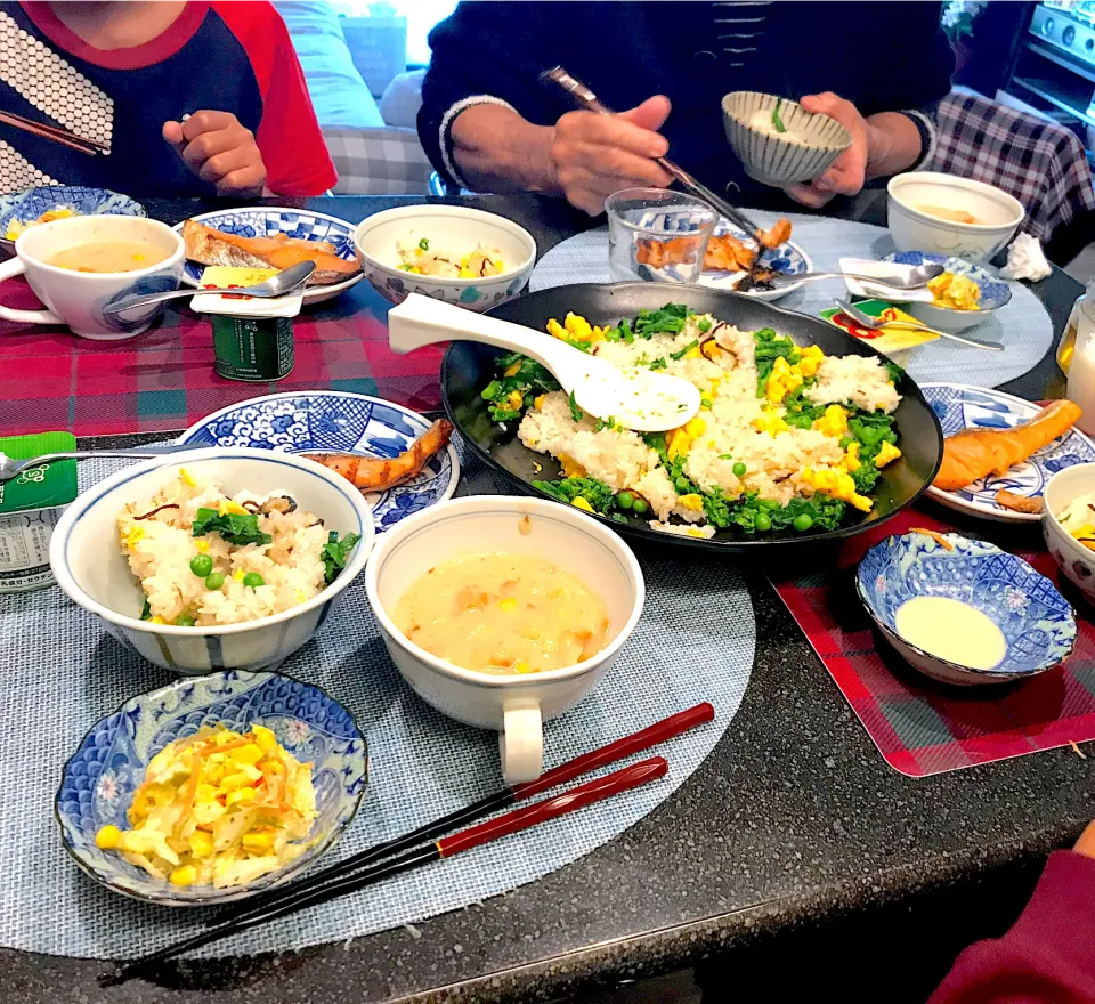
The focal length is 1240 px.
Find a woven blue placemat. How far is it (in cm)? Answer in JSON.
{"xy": [816, 298], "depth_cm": 86.3}
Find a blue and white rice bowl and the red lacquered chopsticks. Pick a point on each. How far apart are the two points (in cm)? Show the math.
Blue and white rice bowl: pixel (124, 593), depth: about 51.6 cm
Red lacquered chopsticks: pixel (414, 861), depth: about 46.1 cm
Gap across the image: about 15.8 cm
Depth gap = 51.6 - 46.1 = 5.5 cm
Straight-line distance = sqrt(gap across the image^2 + depth gap^2) = sqrt(15.8^2 + 5.5^2) = 16.7 cm
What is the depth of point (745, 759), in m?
0.51
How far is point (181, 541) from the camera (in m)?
0.51
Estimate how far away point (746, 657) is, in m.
0.55
